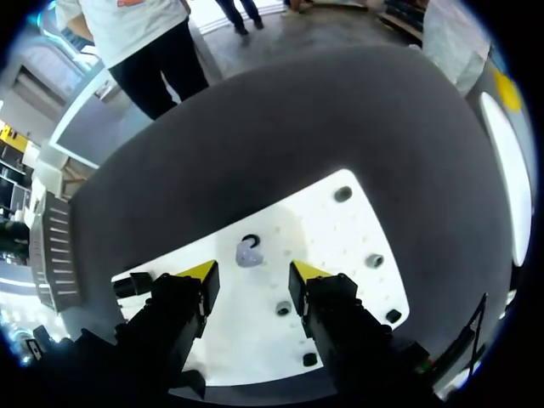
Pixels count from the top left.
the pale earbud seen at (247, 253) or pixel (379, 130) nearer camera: pale earbud seen at (247, 253)
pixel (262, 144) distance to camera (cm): 16
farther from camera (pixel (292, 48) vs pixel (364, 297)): pixel (292, 48)
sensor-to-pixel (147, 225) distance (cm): 17
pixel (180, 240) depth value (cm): 16
